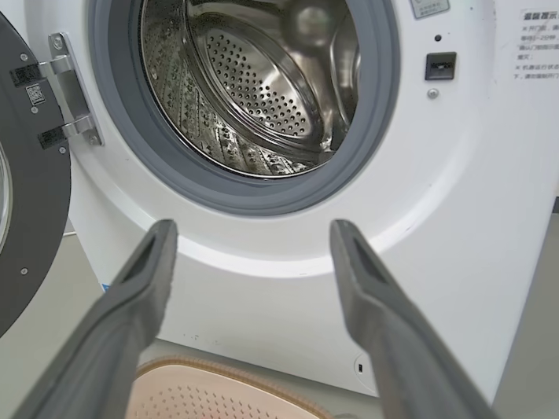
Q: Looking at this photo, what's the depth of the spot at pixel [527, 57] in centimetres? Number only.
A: 28.8
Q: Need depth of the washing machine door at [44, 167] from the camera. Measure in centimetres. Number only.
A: 44.5
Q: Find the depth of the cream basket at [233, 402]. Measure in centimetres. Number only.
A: 49.7
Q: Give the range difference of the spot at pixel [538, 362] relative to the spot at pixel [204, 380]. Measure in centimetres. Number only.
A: 11.9
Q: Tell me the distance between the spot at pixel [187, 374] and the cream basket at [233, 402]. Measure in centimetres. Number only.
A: 7.0
